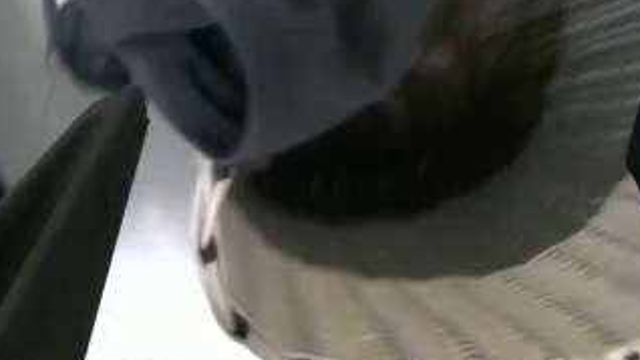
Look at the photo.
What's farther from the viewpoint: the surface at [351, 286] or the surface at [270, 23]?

surface at [351, 286]

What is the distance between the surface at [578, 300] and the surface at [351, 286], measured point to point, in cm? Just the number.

13.5

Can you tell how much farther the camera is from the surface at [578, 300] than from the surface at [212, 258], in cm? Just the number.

10.6

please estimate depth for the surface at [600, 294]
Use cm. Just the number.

37.8

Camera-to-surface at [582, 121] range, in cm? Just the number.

54.4

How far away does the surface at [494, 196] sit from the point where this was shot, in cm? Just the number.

57.9

